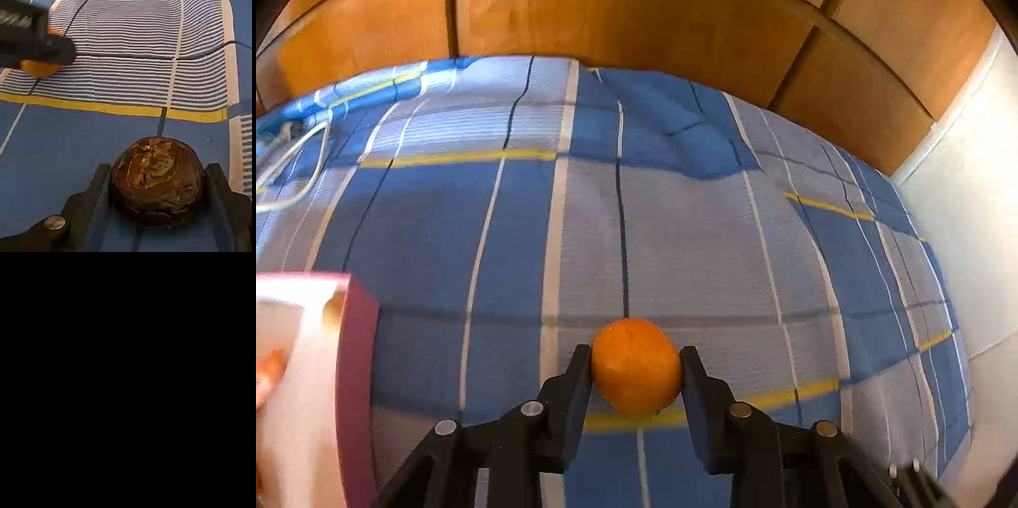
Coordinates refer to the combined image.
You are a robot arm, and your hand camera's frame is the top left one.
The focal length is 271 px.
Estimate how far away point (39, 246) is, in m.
0.062
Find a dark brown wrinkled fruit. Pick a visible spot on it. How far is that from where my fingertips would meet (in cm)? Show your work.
Where the fingertips would meet: at (161, 172), depth ≈ 12.9 cm
Dark brown wrinkled fruit: at (156, 181), depth ≈ 10.3 cm
Forward = object depth − fingertip depth = 10.3 − 12.9 = -2.6 cm
Right of the fingertips ≈ -0.2 cm
Down from the fingertips ≈ -0.4 cm
Total distance = √(forward² + right² + down²) = √((-2.6)² + (-0.2)² + (-0.4)²) = 2.6 cm
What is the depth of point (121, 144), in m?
0.140
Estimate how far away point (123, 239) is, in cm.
10.4
